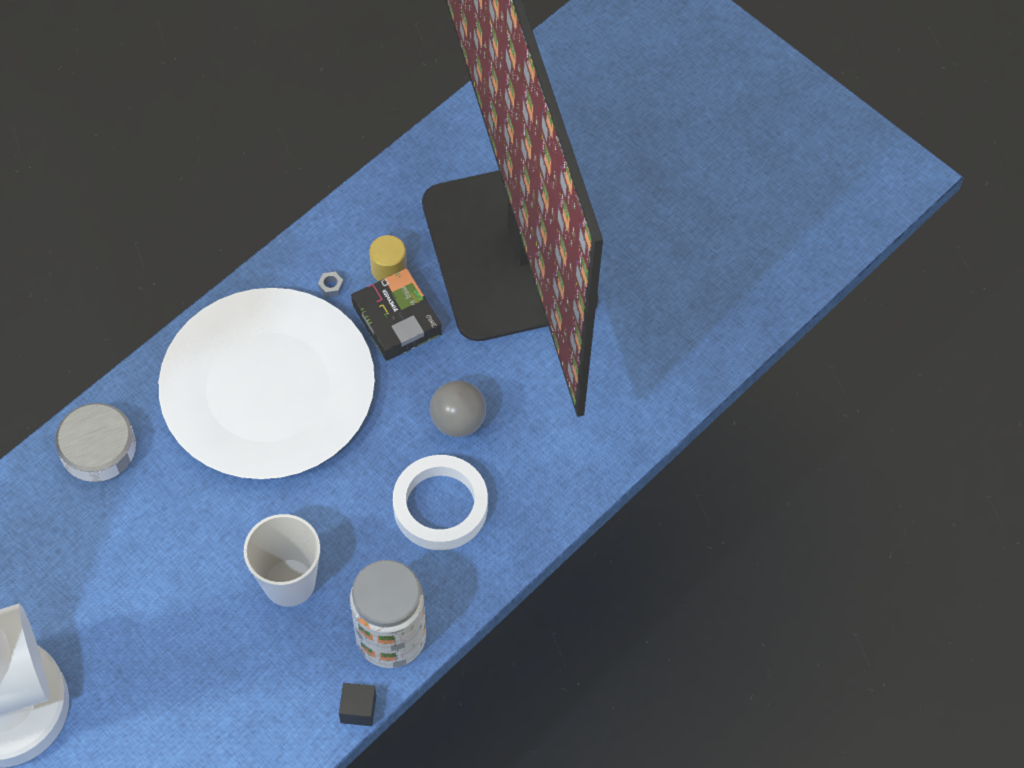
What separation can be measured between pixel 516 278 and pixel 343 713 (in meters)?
0.568

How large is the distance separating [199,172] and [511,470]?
112.1cm

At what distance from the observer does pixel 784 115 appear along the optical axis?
2.436m

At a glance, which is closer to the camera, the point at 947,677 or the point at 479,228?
the point at 479,228

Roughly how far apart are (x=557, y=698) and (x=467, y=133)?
814 mm

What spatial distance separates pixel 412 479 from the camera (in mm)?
2174

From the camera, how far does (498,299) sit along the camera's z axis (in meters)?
2.298

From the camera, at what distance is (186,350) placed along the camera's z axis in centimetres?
225.6

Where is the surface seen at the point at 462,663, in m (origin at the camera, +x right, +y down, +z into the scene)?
(-0.069, 0.390, 2.748)

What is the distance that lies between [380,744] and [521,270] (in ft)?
2.480

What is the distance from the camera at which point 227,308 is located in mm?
2281

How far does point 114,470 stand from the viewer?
85.80 inches

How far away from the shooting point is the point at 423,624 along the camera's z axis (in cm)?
205.6

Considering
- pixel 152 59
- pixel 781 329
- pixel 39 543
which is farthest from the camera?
pixel 152 59

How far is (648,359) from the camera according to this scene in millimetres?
2275

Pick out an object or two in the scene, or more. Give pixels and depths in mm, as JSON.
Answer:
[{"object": "ball", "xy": [458, 408], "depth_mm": 2175}, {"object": "can", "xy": [95, 442], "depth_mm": 2177}]

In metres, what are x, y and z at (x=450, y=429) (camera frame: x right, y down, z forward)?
(-0.068, 0.051, 2.186)

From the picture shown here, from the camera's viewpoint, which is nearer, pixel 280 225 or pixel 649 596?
pixel 649 596
